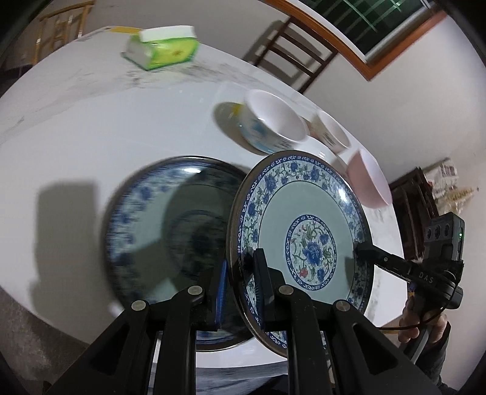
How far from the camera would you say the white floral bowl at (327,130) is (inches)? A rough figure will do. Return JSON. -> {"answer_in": 13}
